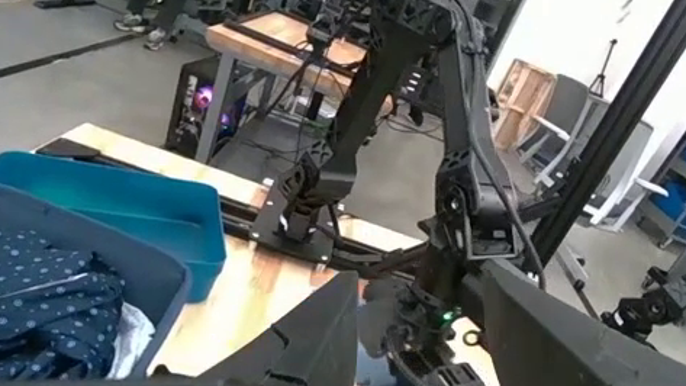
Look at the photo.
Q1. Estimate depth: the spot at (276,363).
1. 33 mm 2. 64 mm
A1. 2.

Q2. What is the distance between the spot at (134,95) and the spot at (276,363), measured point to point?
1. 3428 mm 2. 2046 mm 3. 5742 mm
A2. 1.

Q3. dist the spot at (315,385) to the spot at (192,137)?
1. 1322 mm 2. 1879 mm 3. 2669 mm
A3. 3.

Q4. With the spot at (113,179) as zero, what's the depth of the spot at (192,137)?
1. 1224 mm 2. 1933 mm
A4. 2.

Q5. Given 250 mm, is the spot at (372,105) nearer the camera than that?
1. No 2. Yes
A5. 1.

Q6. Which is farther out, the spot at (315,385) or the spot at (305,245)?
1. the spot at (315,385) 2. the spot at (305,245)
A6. 2.

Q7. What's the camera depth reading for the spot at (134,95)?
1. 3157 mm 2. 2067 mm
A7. 1.

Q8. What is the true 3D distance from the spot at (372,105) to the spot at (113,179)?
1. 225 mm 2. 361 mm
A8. 2.

